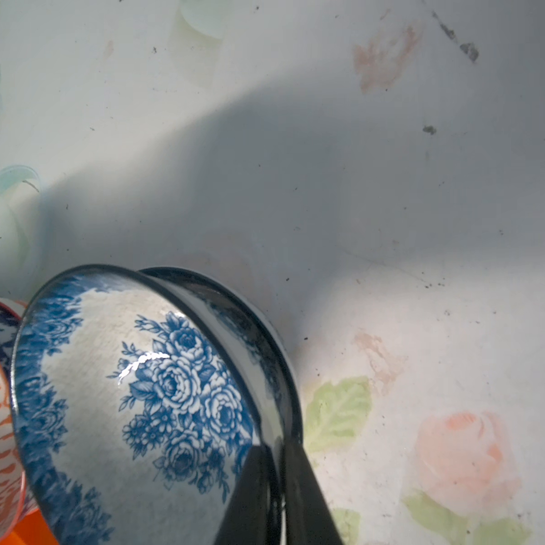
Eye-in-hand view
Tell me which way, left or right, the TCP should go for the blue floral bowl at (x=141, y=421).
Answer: left
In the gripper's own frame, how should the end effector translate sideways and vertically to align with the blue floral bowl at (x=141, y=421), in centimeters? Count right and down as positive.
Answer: [-5.9, 2.8]
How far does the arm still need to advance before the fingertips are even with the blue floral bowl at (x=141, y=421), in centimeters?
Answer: 3.6
